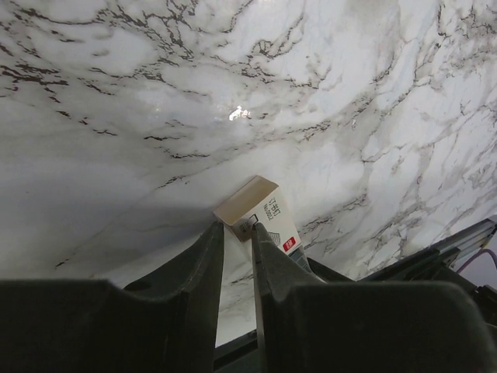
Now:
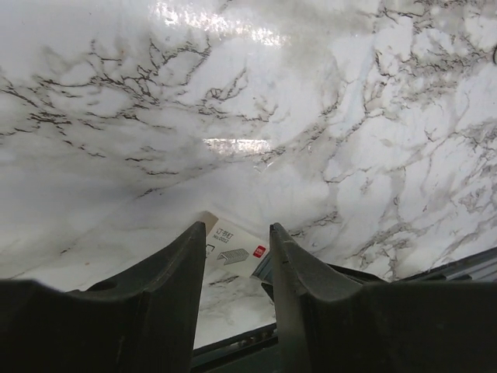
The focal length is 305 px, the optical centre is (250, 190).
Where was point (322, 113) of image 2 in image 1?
[374, 80]
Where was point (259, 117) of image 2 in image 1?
[309, 83]
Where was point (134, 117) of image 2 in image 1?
[159, 78]
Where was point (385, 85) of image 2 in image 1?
[439, 47]
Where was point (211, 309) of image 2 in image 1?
[231, 308]
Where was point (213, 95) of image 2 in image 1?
[261, 49]
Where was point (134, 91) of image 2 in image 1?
[161, 37]
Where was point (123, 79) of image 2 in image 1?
[145, 18]
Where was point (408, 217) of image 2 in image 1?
[425, 196]
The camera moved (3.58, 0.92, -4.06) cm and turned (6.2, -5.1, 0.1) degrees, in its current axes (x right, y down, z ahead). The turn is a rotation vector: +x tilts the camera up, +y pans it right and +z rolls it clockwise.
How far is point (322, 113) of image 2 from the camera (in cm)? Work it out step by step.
Match in image 1: (374, 80)
Lens distortion: small
With the camera's turn undone = (374, 80) rotated by (-6.2, 5.1, -0.1) degrees = (402, 112)
Shift in x = 402 - 322 = 80 px
Pixels from centre = 402 - 250 = 152 px
Depth = (focal length × move right - pixels from centre × move ahead) / shift = (305 × 3.58 - 152 × (-4.06)) / 80 = (1091.9 - (-617.12)) / 80 = 1709.02 / 80 = 21.4 cm
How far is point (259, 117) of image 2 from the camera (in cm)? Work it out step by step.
Match in image 1: (309, 83)
Lens distortion: small
With the camera's turn undone = (309, 83) rotated by (-6.2, 5.1, -0.1) degrees = (335, 117)
Shift in x = 335 - 259 = 76 px
Pixels from centre = 335 - 250 = 85 px
Depth = (focal length × move right - pixels from centre × move ahead) / shift = (305 × 3.58 - 85 × (-4.06)) / 76 = (1091.9 - (-345.1)) / 76 = 1437 / 76 = 18.9 cm
